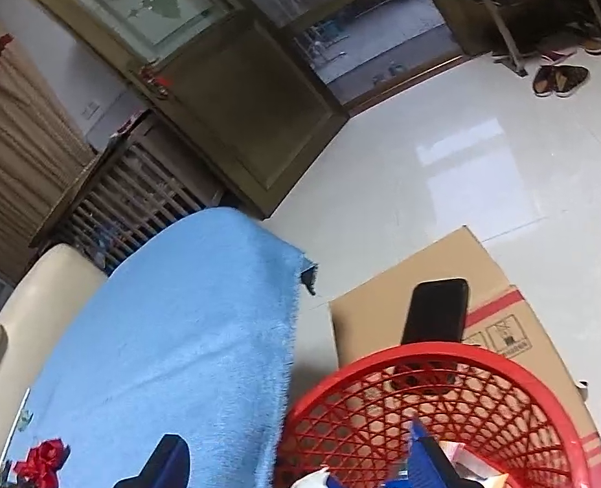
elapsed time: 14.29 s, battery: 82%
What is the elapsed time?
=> The elapsed time is 14.29 s.
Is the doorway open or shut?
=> It is open.
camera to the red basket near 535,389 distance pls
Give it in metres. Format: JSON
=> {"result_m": 0.18}
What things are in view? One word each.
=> basket, cardboard, phone, cloth, door, shoes, floor, curtain
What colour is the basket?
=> The basket is red.
